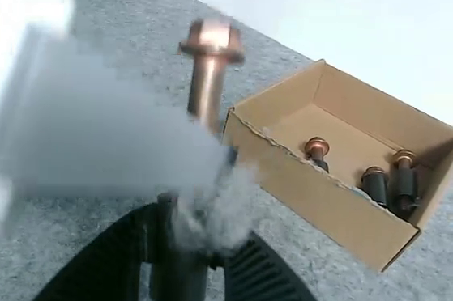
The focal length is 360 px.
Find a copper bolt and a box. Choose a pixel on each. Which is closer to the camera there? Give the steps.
Copper bolt: pixel (214, 44), depth ≈ 10.6 cm
Box: pixel (365, 125), depth ≈ 36.7 cm
Depths: 10.6 < 36.7
Answer: copper bolt
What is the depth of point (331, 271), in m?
0.240
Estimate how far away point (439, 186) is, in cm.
24.7
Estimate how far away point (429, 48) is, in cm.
39.6
